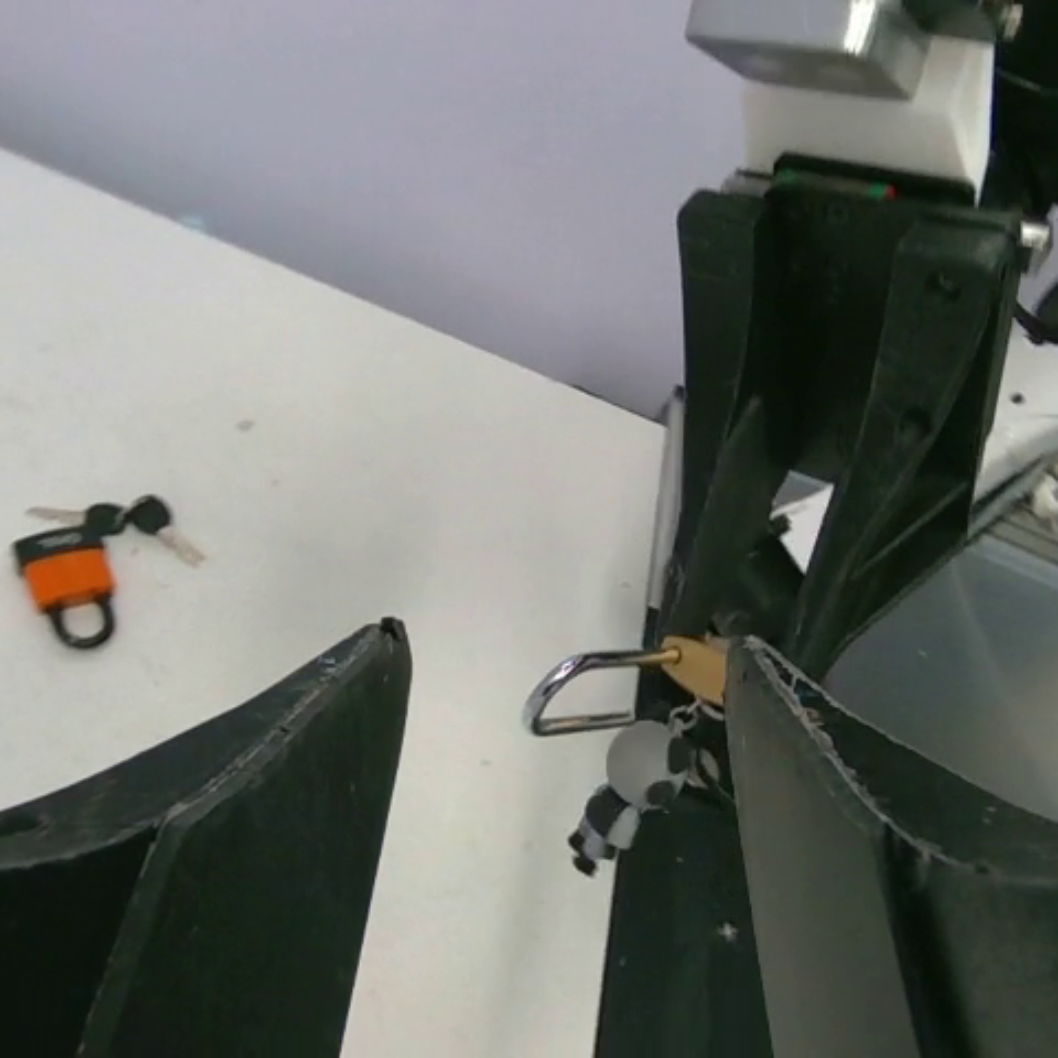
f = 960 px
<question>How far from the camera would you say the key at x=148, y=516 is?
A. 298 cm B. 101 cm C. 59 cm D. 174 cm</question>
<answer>C.</answer>
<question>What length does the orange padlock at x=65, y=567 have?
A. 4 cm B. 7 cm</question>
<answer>B.</answer>
